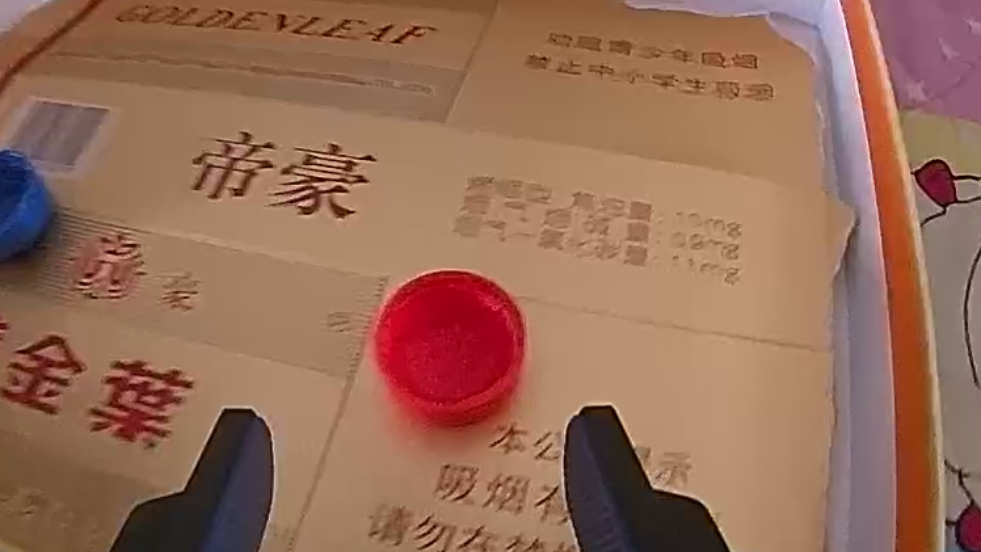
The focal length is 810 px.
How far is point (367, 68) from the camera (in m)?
0.233
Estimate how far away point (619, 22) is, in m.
0.247
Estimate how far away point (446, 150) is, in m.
0.208
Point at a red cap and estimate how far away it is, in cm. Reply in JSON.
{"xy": [450, 336], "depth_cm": 16.8}
